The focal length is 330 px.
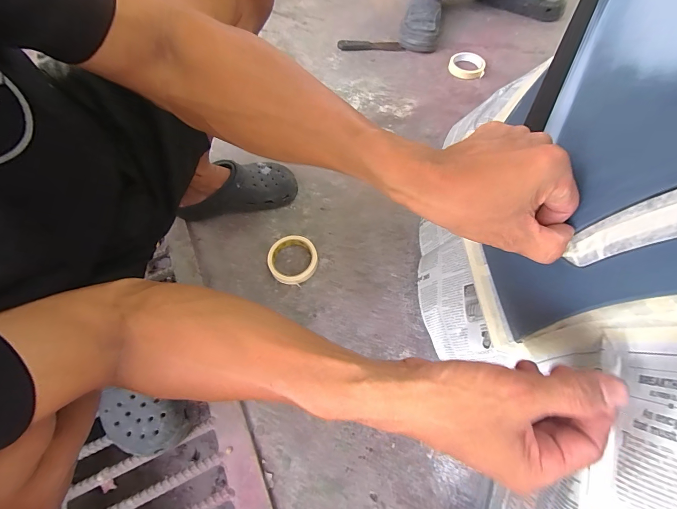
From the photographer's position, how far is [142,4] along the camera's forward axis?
21.7 centimetres

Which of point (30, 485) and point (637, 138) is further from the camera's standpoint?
point (30, 485)

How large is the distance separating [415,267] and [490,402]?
1.513ft

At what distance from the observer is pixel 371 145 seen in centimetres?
24.3

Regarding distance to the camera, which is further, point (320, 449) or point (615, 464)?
point (320, 449)

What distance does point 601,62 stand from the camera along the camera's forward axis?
22.9 cm

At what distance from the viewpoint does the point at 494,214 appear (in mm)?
227

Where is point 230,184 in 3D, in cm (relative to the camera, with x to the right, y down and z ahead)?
(-22.0, -14.2, 66.7)

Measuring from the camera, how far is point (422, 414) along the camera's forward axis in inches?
7.93

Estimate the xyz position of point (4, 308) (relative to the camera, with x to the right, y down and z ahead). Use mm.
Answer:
(-221, 36, 217)

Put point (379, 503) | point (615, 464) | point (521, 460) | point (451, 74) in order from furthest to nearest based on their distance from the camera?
1. point (451, 74)
2. point (379, 503)
3. point (615, 464)
4. point (521, 460)

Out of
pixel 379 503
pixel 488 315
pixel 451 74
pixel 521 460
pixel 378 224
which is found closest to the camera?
pixel 521 460

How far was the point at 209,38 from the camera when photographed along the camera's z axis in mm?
239

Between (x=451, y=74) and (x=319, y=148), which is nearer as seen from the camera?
(x=319, y=148)

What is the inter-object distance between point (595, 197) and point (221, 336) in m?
0.291

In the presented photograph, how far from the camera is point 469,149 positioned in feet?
0.790

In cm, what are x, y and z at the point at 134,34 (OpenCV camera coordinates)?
(-13.6, -14.7, 21.9)

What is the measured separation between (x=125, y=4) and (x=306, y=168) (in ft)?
1.876

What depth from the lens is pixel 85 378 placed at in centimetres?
22.1

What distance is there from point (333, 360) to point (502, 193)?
0.542ft

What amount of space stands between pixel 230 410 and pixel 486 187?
1.652ft

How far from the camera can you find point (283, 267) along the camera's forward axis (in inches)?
25.54

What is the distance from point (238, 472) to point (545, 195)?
530 millimetres
